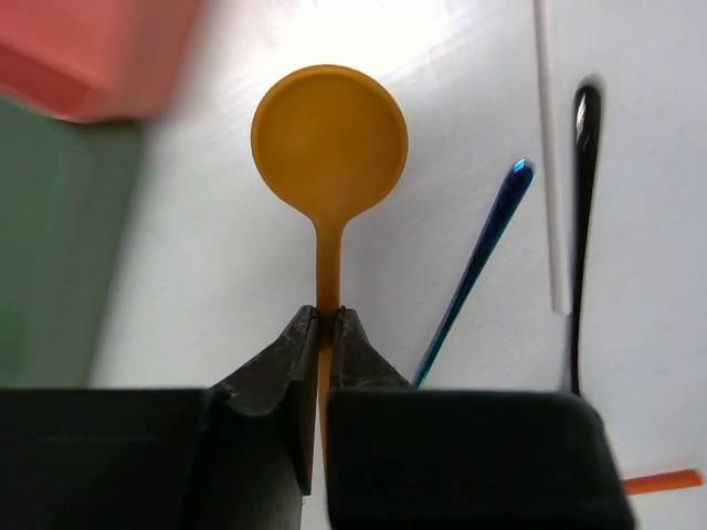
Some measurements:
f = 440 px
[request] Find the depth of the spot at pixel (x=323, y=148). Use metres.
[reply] 0.121 m.
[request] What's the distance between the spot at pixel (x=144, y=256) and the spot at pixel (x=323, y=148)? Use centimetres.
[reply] 13.8 cm.
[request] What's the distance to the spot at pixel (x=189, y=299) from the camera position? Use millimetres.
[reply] 225 mm.
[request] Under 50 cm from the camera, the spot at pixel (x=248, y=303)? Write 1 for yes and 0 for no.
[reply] 1
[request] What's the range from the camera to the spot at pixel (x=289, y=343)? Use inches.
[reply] 4.2 in.
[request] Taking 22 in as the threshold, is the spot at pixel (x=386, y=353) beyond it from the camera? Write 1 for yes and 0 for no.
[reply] 0
